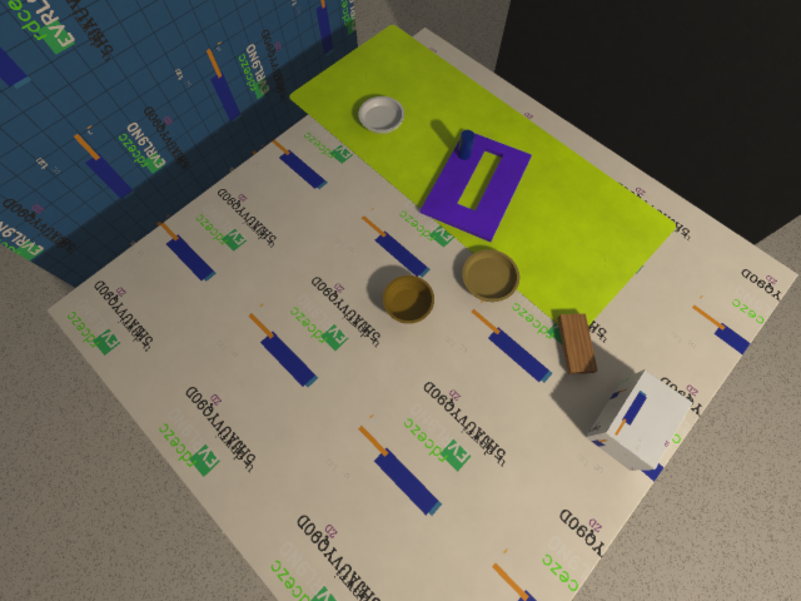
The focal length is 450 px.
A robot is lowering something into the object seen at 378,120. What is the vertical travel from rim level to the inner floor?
1.1 cm
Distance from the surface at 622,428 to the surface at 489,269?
26.3 cm
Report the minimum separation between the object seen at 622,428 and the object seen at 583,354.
3.3 cm
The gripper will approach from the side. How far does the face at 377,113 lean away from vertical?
89 degrees
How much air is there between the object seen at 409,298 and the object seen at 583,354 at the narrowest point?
17.2 cm
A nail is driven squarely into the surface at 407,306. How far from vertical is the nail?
0 degrees
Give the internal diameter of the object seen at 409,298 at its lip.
6.2 cm
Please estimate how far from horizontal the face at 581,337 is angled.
0 degrees
